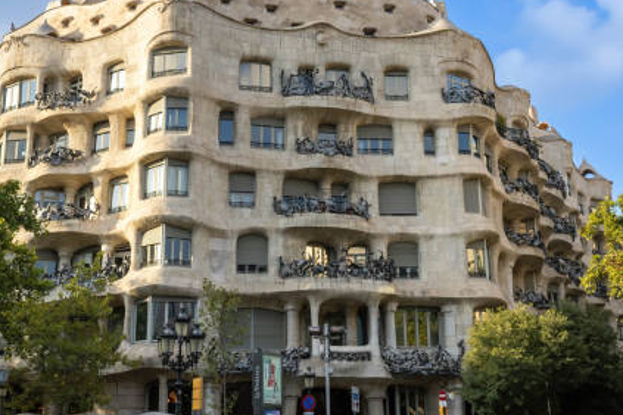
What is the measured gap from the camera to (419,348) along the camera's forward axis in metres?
41.8

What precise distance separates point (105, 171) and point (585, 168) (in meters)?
49.1

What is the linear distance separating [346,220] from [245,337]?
24.3 ft

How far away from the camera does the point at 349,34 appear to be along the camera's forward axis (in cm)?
4535

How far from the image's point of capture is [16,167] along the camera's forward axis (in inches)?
1731

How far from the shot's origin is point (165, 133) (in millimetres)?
40405

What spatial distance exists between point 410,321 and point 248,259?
871 centimetres

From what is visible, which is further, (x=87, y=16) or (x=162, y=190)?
(x=87, y=16)

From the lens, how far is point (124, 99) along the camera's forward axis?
4284 centimetres

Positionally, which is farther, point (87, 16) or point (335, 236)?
point (87, 16)

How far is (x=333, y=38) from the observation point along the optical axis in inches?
1783

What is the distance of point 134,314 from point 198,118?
971cm

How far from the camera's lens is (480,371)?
37666mm

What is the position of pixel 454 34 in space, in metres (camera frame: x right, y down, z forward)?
(7.76, -9.40, 46.07)

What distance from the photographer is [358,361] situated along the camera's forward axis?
39250mm

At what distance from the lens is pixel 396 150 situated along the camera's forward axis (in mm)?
44296

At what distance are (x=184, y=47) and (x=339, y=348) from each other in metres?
16.5

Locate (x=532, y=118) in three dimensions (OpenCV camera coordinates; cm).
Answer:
(1766, -713, 6815)

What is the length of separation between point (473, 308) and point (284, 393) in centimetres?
1045

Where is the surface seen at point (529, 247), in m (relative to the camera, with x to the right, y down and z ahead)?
(12.28, 2.27, 48.31)
